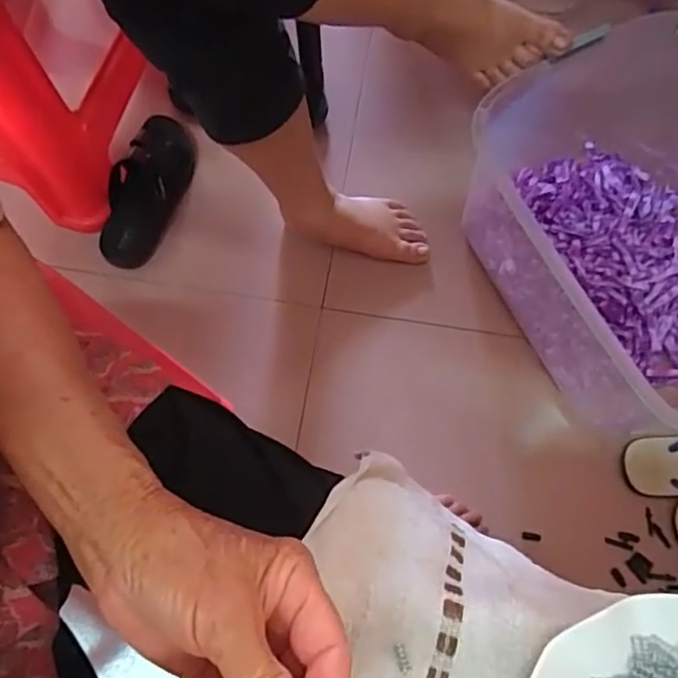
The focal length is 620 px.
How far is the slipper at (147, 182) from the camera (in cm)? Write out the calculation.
Edge pixels: (178, 121), (106, 260)
True size across the line of sight ≈ 24.0 cm
Size in pixels = √((178 − 106)² + (260 − 121)²) = 157 px
Distance = focal length × true size ÷ size in pixels = 620 × 24.0 ÷ 157 = 94.8 cm
